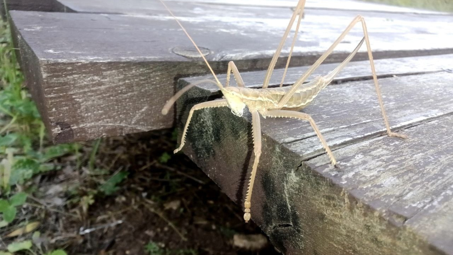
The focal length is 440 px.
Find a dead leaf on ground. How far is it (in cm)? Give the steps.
Location: (24, 229)
Edges: (6, 236), (39, 223)
Span in pixels = √((39 - 6)² + (236 - 223)²) = 35 px
True span ≈ 2.8 cm
Depth = focal length · true span / span in pixels = 440 · 2.8 / 35 = 35.2 cm
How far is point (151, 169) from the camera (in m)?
0.46
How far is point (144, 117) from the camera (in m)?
0.28
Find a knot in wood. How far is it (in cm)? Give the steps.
Location: (190, 51)
Edges: (171, 51), (211, 52)
Span in pixels = √((211 - 171)² + (52 - 51)²) = 40 px
True span ≈ 2.7 cm
Depth = focal length · true span / span in pixels = 440 · 2.7 / 40 = 29.7 cm
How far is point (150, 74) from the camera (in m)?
0.28
